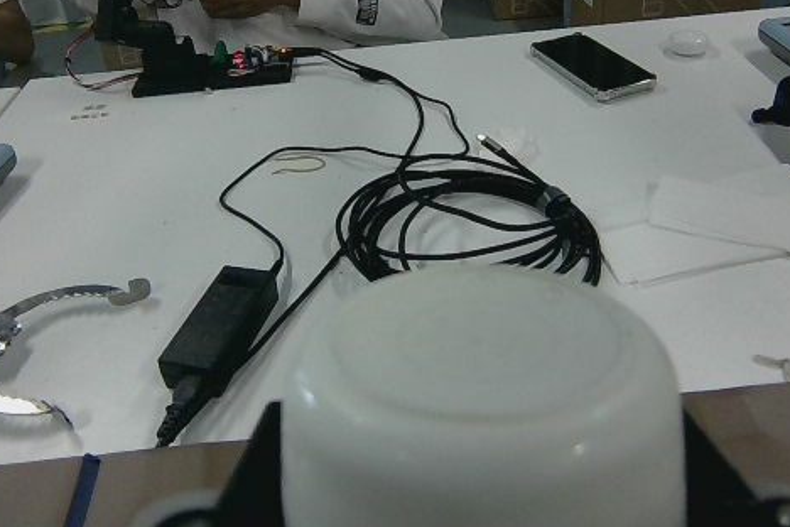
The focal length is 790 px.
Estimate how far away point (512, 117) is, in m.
0.858
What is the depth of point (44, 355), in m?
0.599
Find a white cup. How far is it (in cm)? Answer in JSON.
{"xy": [485, 412], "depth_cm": 10.6}
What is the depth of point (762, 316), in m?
0.581
